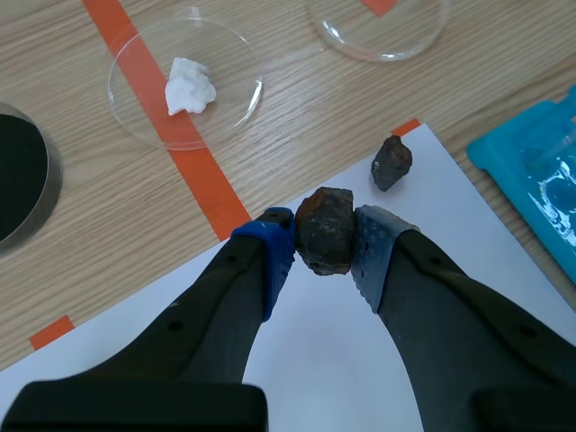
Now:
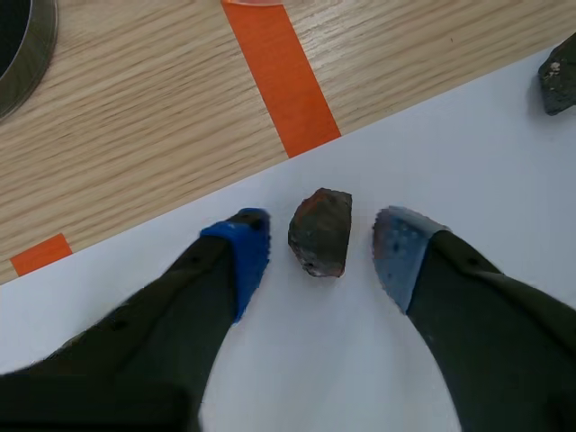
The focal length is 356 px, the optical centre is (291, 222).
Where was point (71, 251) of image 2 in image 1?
[74, 326]
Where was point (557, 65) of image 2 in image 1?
[377, 163]
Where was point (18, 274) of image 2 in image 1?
[35, 348]
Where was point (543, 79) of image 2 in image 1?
[372, 171]
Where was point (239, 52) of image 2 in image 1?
[182, 179]
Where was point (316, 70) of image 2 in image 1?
[232, 184]
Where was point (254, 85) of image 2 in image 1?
[193, 198]
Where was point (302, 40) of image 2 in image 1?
[222, 167]
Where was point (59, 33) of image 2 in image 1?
[63, 182]
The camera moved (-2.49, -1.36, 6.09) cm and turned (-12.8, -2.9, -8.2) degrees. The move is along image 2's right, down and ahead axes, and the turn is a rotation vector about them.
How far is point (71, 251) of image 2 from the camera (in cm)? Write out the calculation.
In image 1: (74, 326)
Lens distortion: small
With the camera's turn undone = (74, 326) rotated by (12.8, 2.9, 8.2) degrees = (97, 214)
Parallax in y = 214 - 251 = -37 px
Pixels from centre = 214 - 222 = -8 px
Depth = (focal length * move down - pixels from centre * move ahead) / parallax = (356 * (-1.36) - (-8) * 6.09) / (-37) = (-484.16 - (-48.72)) / (-37) = -435.44 / (-37) = 11.8 cm
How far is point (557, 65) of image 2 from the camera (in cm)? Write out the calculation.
In image 1: (377, 163)
Lens distortion: small
With the camera's turn undone = (377, 163) rotated by (12.8, 2.9, 8.2) degrees = (416, 91)
Parallax in x = 416 - 557 = -141 px
Pixels from centre = 416 - 291 = 125 px
Depth = (focal length * move right - pixels from centre * move ahead) / parallax = (356 * (-2.49) - 125 * 6.09) / (-141) = (-886.44 - 761.25) / (-141) = -1647.69 / (-141) = 11.7 cm
